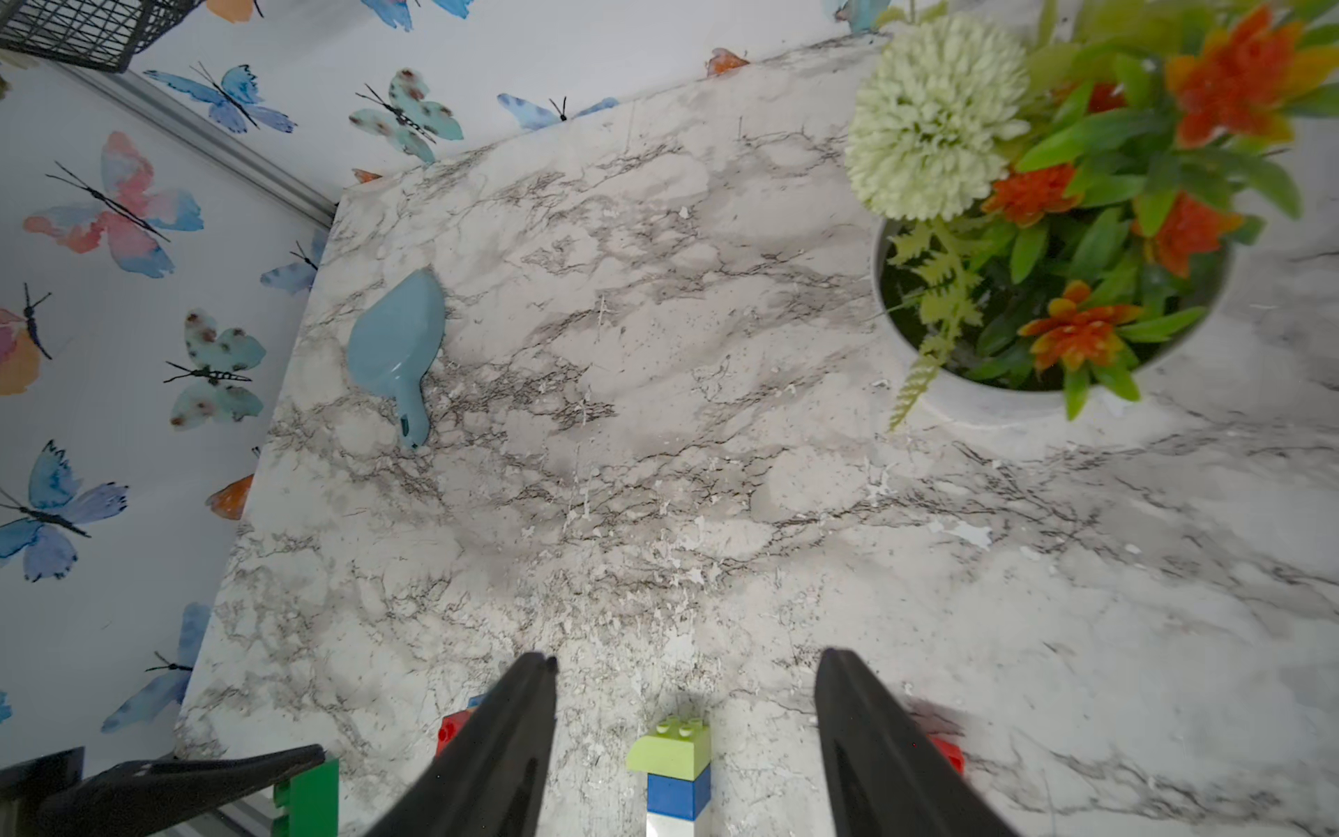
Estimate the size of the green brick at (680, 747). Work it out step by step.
Physical size ≈ 4.6 cm
Edge pixels: (639, 739), (710, 753)
Apparent size = sqrt((710 - 639)^2 + (753 - 739)^2) = 72 px
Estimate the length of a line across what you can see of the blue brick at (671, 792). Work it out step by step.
Physical size ≈ 3.9 cm
Edge pixels: (647, 792), (710, 792)
Apparent size = 710 - 647 = 63 px
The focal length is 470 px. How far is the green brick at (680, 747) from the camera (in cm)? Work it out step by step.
Depth = focal length * physical size / apparent size = 470 * 4.6 / 72 = 30.0 cm
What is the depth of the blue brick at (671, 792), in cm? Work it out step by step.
Depth = focal length * physical size / apparent size = 470 * 3.9 / 63 = 29.1 cm
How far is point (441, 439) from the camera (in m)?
0.491
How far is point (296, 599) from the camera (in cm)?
52.1
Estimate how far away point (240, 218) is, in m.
0.658
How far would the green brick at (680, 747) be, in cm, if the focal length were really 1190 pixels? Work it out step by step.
Depth = focal length * physical size / apparent size = 1190 * 4.6 / 72 = 76.0 cm
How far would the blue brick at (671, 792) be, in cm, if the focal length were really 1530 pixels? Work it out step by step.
Depth = focal length * physical size / apparent size = 1530 * 3.9 / 63 = 94.7 cm
